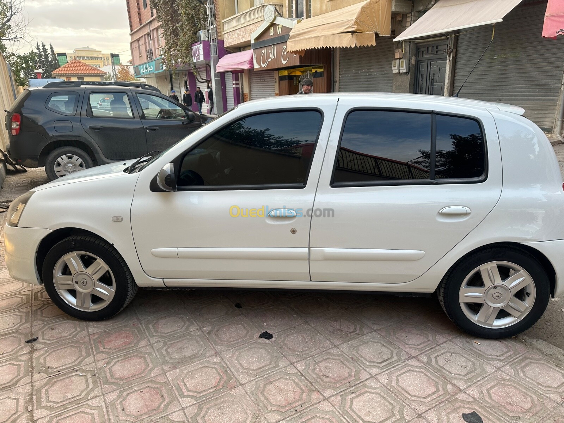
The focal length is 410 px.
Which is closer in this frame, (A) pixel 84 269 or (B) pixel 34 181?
(A) pixel 84 269

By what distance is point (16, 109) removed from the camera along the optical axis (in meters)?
7.04

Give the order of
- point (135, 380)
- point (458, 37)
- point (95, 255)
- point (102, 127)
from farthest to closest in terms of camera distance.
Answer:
point (458, 37), point (102, 127), point (95, 255), point (135, 380)

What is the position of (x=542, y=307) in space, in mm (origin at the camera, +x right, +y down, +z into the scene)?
(1780, 654, 2787)

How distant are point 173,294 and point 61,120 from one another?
16.7ft

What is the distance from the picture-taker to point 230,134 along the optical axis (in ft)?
9.48

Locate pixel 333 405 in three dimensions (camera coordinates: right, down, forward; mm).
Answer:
(294, 1107, 2320)

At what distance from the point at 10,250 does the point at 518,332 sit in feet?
12.4

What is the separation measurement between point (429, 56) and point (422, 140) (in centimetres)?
996

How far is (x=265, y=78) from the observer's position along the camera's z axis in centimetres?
2105

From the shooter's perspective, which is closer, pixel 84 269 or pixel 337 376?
pixel 337 376

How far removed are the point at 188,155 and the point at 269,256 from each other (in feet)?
3.00

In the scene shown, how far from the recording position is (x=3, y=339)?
2.99 meters

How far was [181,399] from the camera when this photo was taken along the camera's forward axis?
238 centimetres

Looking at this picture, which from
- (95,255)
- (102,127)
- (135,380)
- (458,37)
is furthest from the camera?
(458,37)

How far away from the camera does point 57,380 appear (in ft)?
8.33

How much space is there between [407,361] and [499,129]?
164 cm

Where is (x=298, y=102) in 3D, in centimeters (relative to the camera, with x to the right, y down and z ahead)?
(11, -76, 286)

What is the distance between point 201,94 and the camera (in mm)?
23156

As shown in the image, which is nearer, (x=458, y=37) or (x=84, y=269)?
(x=84, y=269)

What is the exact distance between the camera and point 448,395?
2.39m

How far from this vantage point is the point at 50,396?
241 centimetres

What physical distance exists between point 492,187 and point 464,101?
2.24 ft
